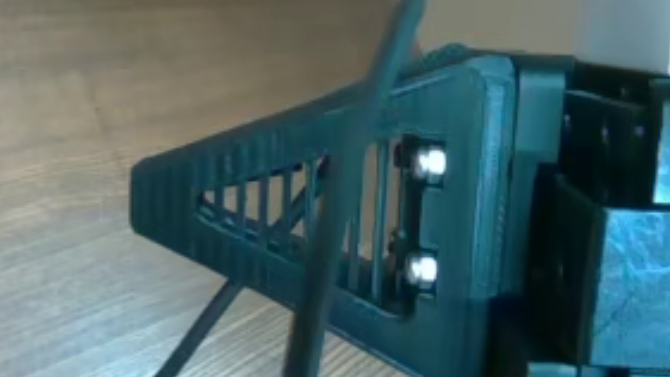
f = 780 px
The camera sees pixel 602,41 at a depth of 159 millimetres.
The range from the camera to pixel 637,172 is 129 millimetres.
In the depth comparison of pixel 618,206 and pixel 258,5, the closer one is pixel 618,206.
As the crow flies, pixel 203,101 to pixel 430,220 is 506 millimetres.
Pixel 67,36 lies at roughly 562 millimetres from the camera.
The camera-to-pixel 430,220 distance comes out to 153 millimetres.
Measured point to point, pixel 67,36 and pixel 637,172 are 511 millimetres apart.
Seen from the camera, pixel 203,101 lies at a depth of 637 millimetres.
